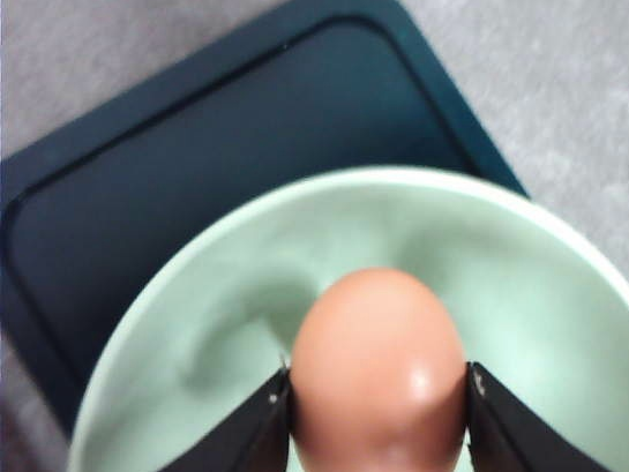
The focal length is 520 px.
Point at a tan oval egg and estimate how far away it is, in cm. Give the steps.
Location: (377, 369)
Edges: (294, 395), (462, 398)
Apparent span = √((462 − 294)² + (398 − 395)²) = 168 px
Physical span ≈ 3.7 cm
Distance from the camera = focal length × physical span / apparent span = 520 × 3.7 / 168 = 11.5 cm
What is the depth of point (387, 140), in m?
0.181
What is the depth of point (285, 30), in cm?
17.7
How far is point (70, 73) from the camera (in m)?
0.178
